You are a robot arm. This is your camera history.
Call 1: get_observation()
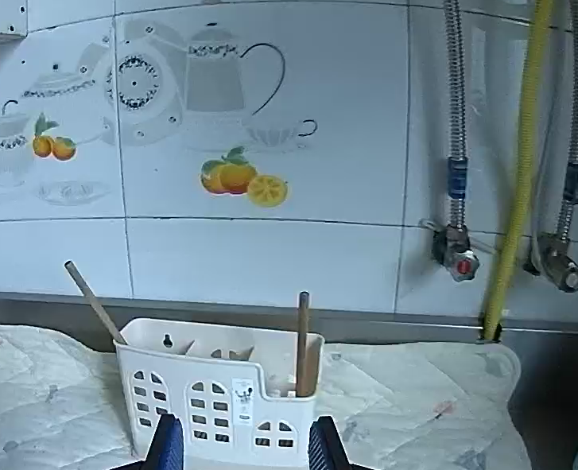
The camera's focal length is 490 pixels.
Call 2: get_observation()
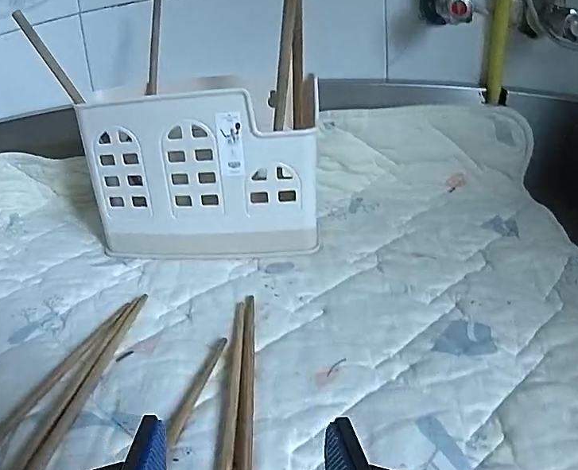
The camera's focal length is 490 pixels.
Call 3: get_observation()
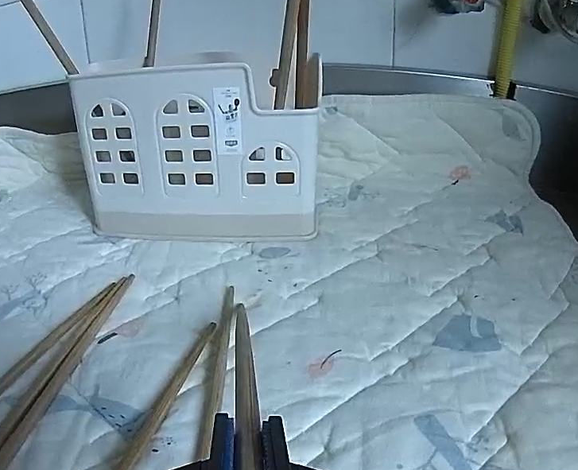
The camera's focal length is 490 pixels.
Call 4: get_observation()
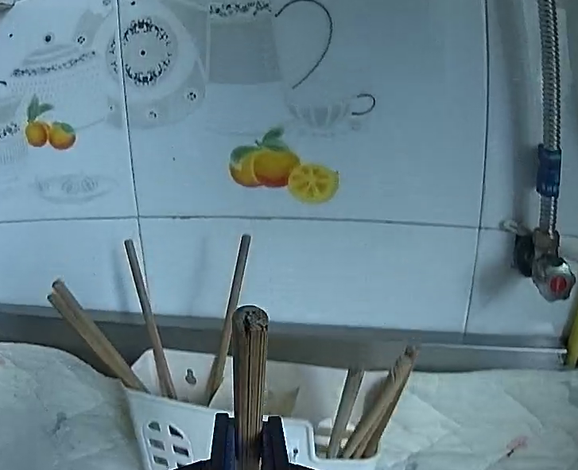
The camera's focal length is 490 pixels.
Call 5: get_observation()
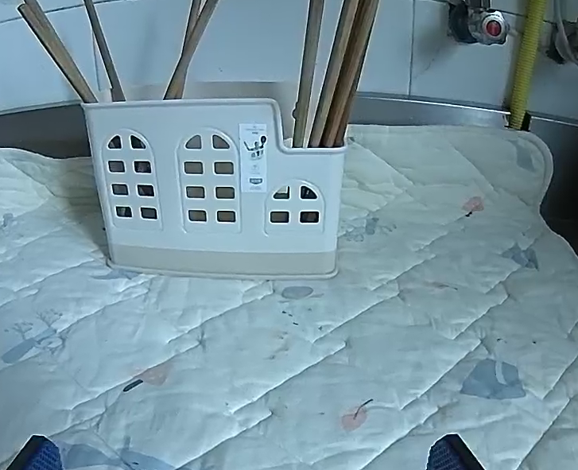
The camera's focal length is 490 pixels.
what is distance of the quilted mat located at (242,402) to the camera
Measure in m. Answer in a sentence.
The distance from the camera to the quilted mat located at (242,402) is 0.265m.

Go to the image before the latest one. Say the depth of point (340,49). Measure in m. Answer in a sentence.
The z-distance from the camera to point (340,49) is 0.400m.

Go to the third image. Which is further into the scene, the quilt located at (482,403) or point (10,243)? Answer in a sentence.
Of the quilt located at (482,403) and point (10,243), the one farther from the camera is point (10,243).

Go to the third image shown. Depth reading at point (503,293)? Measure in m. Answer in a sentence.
Point (503,293) has a depth from the camera of 0.326m.

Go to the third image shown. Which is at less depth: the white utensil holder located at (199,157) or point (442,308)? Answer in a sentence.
Of the white utensil holder located at (199,157) and point (442,308), the one in front from the camera's view is point (442,308).

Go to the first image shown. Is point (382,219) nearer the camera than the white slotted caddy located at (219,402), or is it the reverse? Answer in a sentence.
Of point (382,219) and the white slotted caddy located at (219,402), the camera is closer to the white slotted caddy located at (219,402).

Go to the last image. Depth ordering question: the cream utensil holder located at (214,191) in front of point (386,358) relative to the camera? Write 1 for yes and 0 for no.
0

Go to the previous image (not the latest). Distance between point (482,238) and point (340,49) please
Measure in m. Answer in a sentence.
Measured in 3D, the distance from point (482,238) to point (340,49) is 0.210m.

